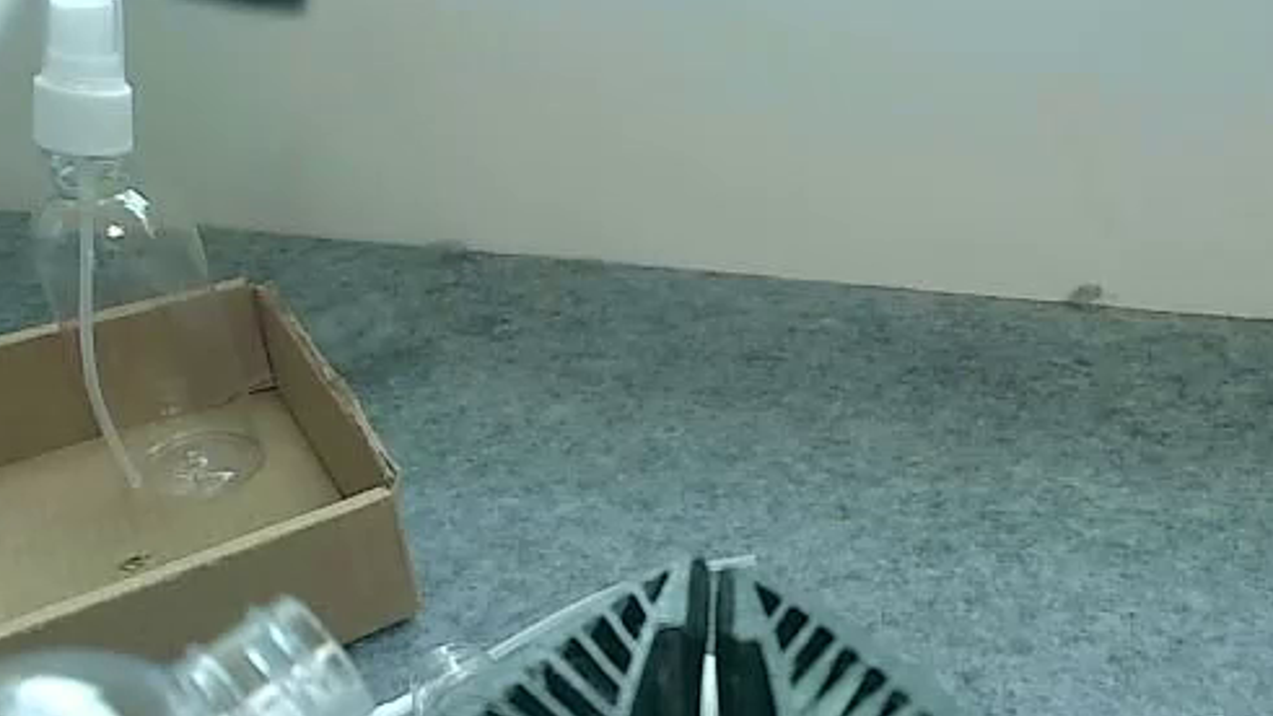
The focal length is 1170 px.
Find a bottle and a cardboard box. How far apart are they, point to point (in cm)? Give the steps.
Bottle: at (112, 245), depth ≈ 31.9 cm
Cardboard box: at (97, 564), depth ≈ 32.8 cm
Difference in the image plane ≈ 8.9 cm
Depth difference = 32.8 - 31.9 = 0.9 cm
Straight-line distance = sqrt(difference in the image plane^2 + depth difference^2) = sqrt(8.9^2 + 0.9^2) = 8.9 cm
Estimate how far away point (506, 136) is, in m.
0.483
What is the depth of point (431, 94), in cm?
48.1
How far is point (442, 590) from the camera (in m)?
0.318
